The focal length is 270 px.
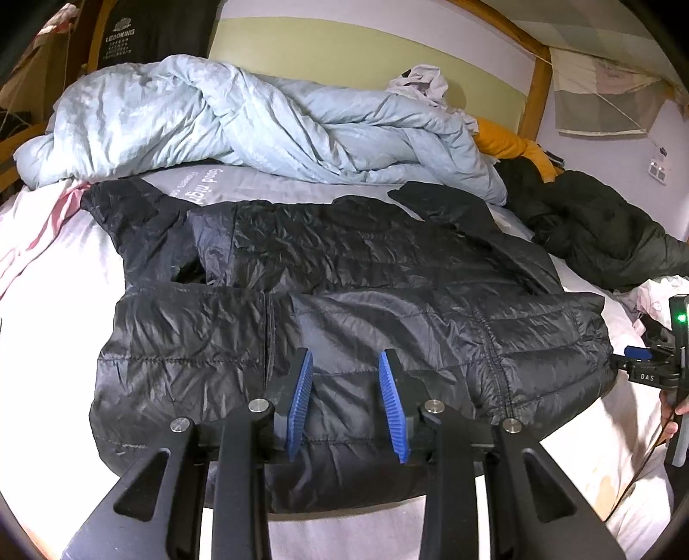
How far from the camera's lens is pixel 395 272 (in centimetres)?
32.1

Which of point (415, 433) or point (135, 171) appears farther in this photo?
point (135, 171)

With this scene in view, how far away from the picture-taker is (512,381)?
6.59 inches

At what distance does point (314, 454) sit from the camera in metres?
0.118

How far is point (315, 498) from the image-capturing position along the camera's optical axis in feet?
0.338

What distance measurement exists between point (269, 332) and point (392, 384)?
0.094 meters

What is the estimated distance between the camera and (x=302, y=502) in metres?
0.101

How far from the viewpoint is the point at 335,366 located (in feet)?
0.533

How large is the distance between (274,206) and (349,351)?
0.204 metres

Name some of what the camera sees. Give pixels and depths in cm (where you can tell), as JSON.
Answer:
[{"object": "black puffer jacket", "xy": [344, 293], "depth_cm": 21.6}, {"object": "bed", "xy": [51, 267]}, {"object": "bunched pale blue duvet", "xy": [258, 125], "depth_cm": 49.4}]

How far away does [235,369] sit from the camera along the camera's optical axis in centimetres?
13.2

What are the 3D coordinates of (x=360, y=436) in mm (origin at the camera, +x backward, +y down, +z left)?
(-131, 83, -9)

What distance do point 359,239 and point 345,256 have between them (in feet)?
0.144

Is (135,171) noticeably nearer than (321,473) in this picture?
No

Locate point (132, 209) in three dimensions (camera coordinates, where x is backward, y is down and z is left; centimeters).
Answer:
(-31.7, -12.5, 34.3)

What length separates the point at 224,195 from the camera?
1.505 feet

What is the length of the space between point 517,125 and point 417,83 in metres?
0.691

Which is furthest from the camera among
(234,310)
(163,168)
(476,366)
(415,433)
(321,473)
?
(163,168)
